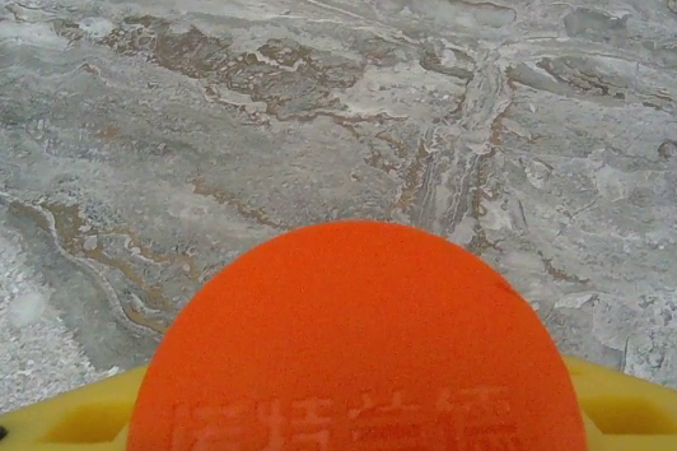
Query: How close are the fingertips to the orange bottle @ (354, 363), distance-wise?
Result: ~0.040 meters.
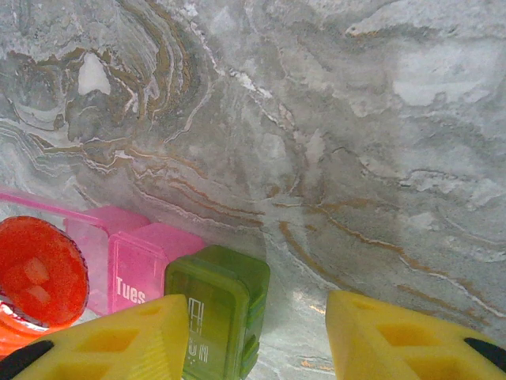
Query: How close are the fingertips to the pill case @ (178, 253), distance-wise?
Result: ~0.031 meters.
